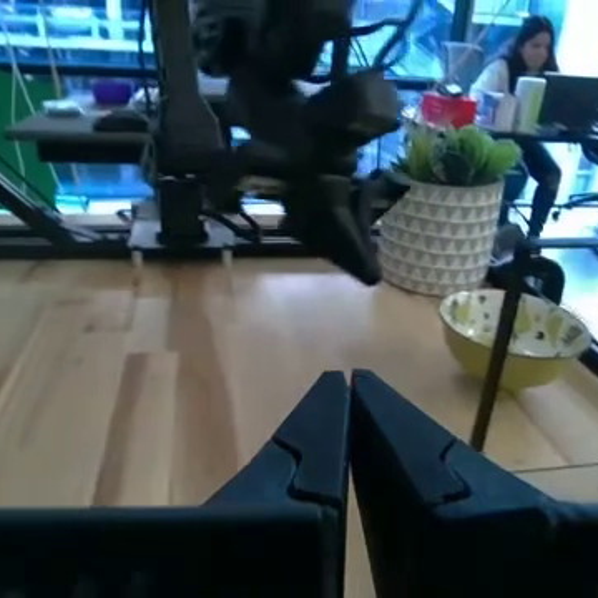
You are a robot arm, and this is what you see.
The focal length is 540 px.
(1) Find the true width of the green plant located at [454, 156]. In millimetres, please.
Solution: 59
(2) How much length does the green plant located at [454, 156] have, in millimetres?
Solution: 121
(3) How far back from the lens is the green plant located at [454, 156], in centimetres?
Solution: 57.2
